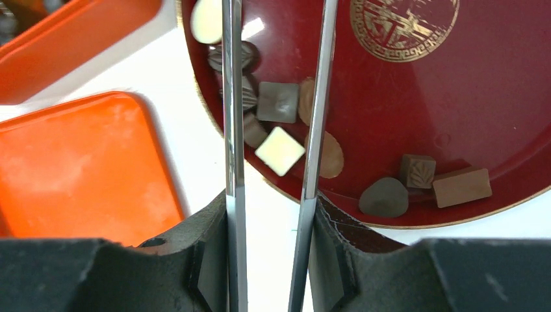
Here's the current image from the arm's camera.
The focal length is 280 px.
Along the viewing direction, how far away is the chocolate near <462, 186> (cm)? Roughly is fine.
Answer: 20 centimeters
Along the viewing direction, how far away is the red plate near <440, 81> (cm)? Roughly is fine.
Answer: 20 centimeters
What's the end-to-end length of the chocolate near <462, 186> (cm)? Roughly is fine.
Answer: 4 centimeters
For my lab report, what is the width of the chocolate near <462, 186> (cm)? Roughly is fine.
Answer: 2 centimeters
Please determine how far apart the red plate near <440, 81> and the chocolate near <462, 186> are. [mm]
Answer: 75 millimeters
